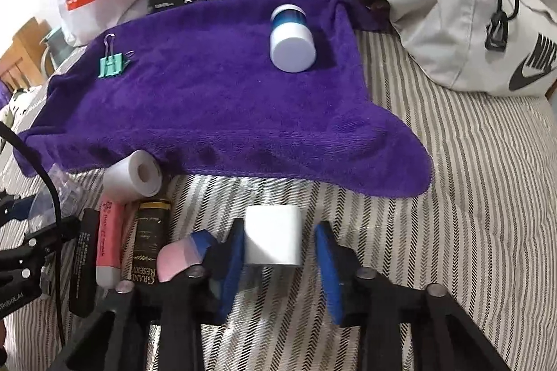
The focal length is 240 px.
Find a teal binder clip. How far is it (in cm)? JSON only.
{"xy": [112, 64], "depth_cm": 21.6}
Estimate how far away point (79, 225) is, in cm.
12.2
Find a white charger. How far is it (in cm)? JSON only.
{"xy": [273, 228], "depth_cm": 10.6}
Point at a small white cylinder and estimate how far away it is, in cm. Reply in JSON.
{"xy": [134, 179], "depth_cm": 11.9}
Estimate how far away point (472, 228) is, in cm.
11.7
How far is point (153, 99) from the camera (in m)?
0.189
